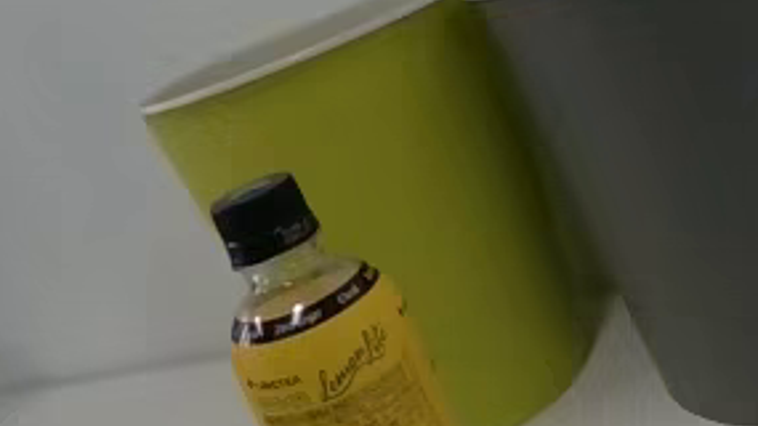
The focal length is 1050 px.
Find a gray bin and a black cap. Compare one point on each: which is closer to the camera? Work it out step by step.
Gray bin: pixel (754, 121), depth ~ 41.3 cm
Black cap: pixel (269, 216), depth ~ 34.0 cm
Comparison: 34.0 < 41.3
Closer to the camera: black cap
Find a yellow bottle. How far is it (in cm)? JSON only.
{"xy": [336, 371], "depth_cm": 33.8}
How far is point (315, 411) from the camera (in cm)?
34.0
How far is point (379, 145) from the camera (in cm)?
49.1
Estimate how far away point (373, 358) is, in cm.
34.2
